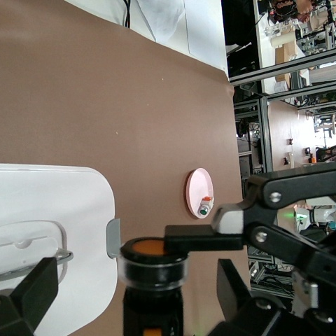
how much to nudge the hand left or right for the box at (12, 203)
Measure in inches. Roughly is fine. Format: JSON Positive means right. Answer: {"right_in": -6}
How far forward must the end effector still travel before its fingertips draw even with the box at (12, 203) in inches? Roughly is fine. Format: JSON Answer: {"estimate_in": 6}
